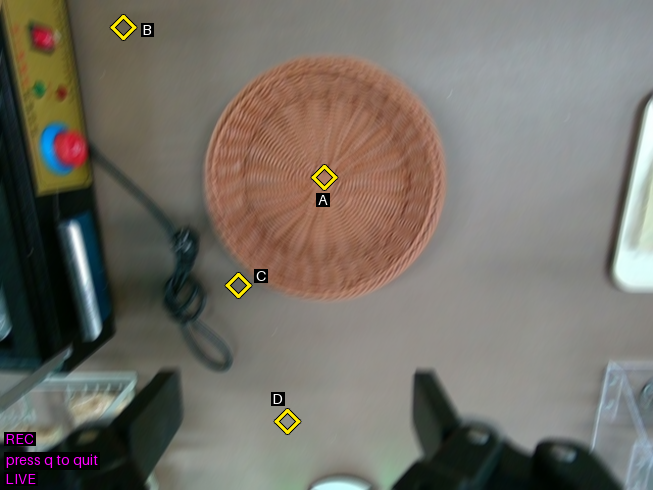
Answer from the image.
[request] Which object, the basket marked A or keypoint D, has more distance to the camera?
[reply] Keypoint D
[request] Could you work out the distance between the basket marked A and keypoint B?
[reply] ~12.3 in
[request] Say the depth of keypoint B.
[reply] ~19.4 in
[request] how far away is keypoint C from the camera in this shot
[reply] ~22.9 in
